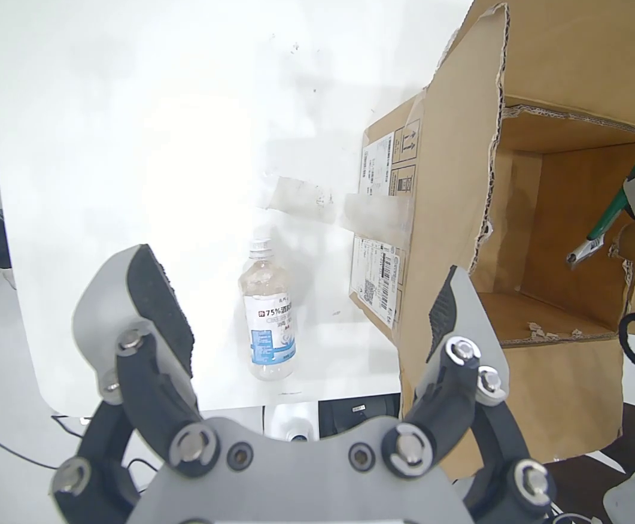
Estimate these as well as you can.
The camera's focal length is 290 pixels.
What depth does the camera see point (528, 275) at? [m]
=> That's 0.473 meters.
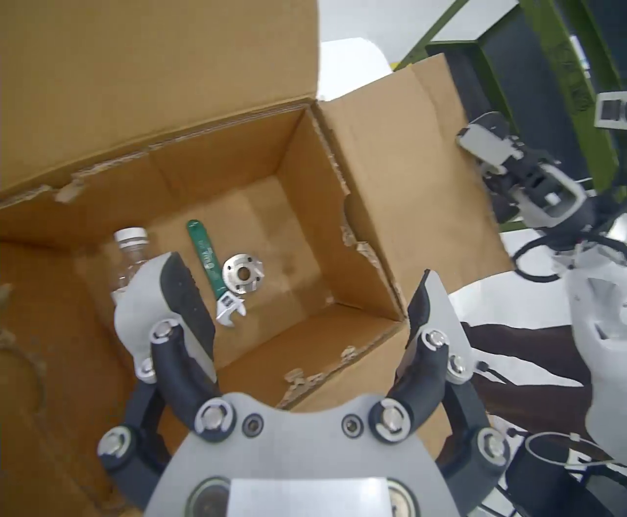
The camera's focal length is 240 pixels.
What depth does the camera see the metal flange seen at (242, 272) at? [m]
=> That's 0.324 meters.
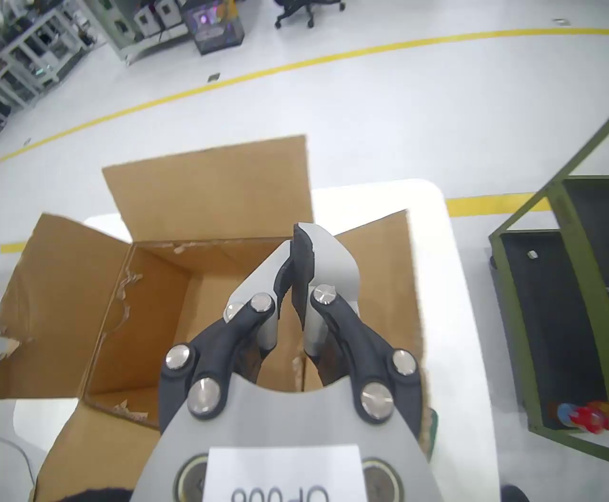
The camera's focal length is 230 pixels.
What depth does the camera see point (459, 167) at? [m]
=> That's 1.130 meters.
